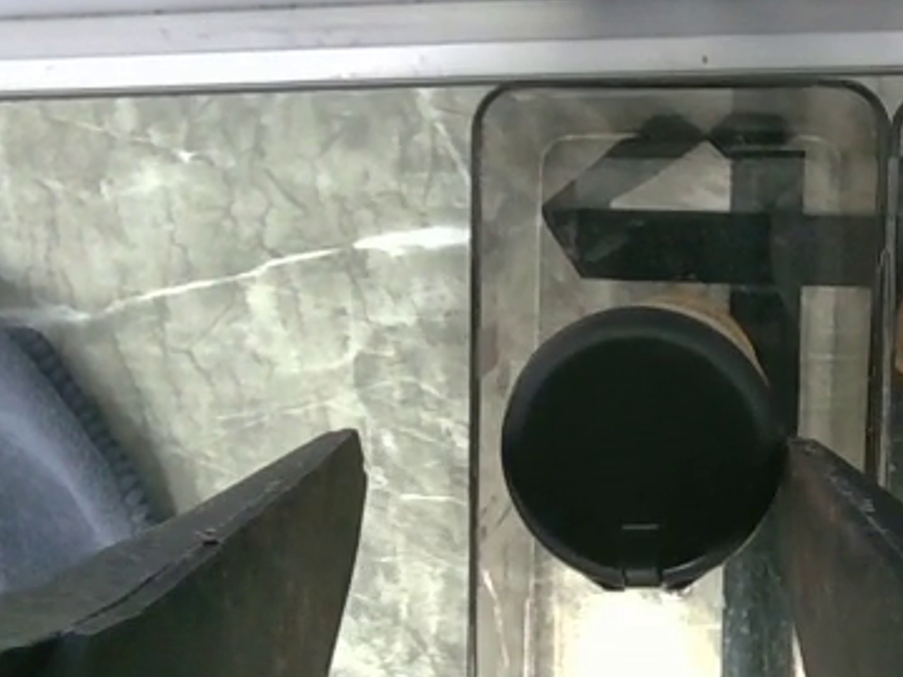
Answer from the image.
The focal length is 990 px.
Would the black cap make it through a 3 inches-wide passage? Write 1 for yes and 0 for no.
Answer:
1
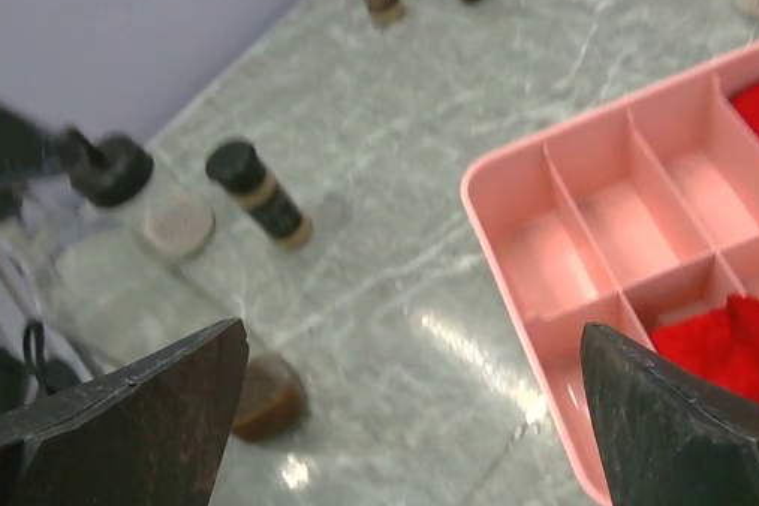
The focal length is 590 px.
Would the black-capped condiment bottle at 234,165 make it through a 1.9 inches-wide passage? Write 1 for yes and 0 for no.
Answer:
1
